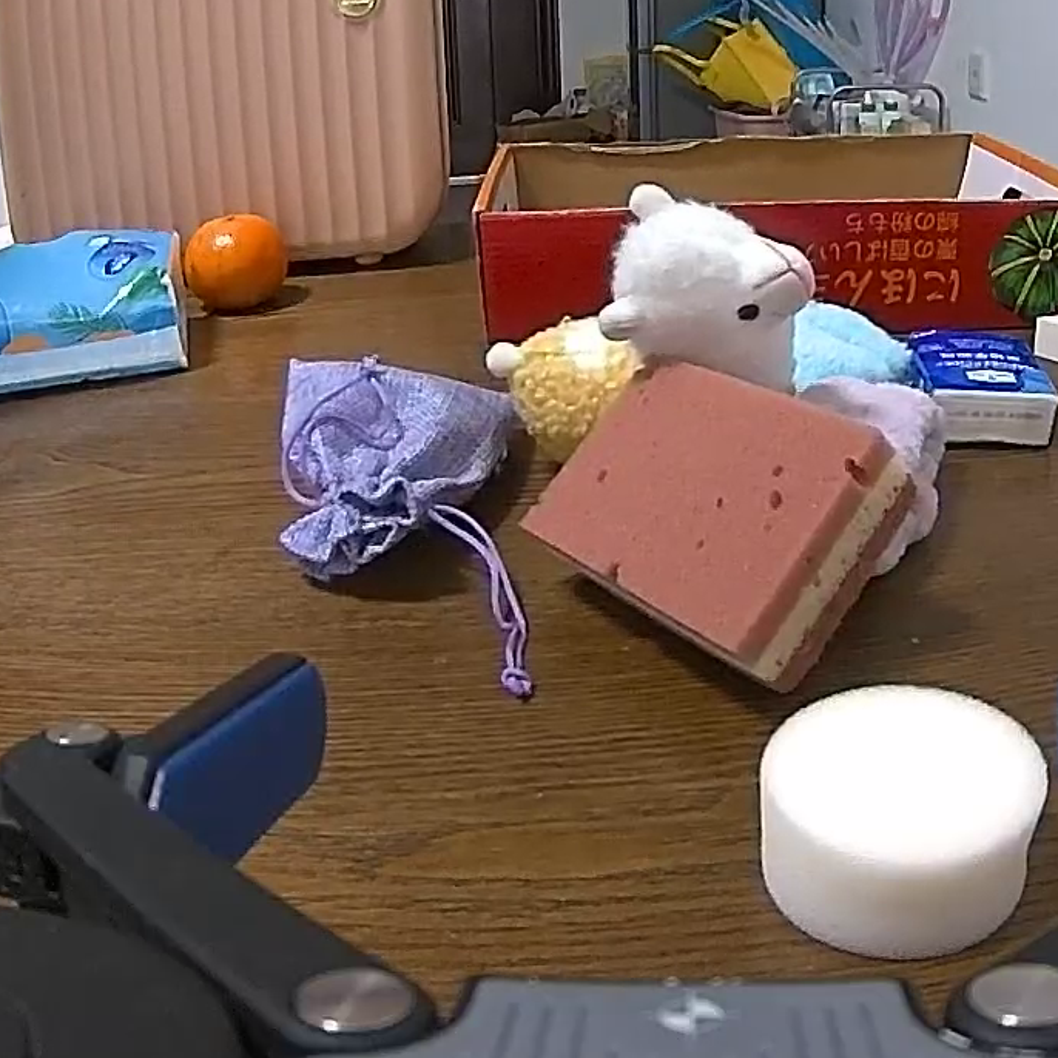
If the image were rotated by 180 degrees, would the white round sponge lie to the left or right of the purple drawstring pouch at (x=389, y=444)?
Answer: left
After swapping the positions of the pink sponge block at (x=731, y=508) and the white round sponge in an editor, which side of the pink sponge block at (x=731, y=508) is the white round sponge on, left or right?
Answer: left
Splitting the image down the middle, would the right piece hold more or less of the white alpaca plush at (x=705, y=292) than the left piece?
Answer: more
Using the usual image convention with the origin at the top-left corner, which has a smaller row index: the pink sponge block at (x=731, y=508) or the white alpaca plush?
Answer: the white alpaca plush
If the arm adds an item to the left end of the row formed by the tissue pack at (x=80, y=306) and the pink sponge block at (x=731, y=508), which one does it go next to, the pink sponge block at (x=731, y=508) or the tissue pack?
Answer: the tissue pack
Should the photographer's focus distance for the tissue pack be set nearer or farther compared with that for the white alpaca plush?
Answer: farther
